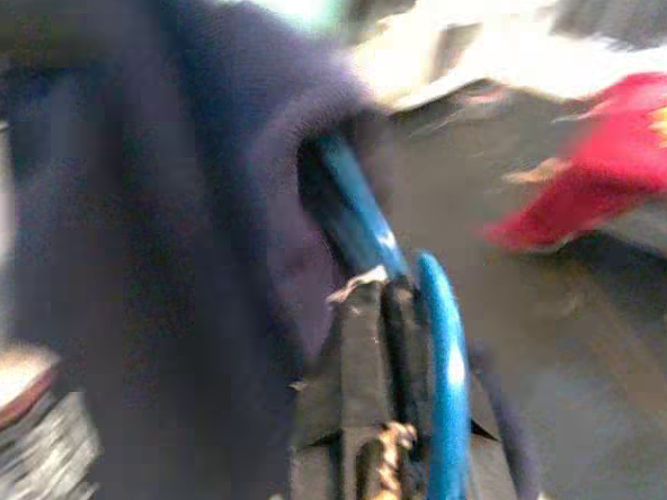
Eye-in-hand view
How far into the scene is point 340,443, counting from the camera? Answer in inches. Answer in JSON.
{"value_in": 2.5}
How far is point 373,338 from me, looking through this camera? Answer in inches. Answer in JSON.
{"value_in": 3.0}
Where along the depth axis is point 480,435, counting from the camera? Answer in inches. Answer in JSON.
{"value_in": 2.5}
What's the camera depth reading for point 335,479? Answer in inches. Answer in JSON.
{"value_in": 2.4}
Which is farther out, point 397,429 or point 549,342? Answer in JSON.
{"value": "point 549,342"}
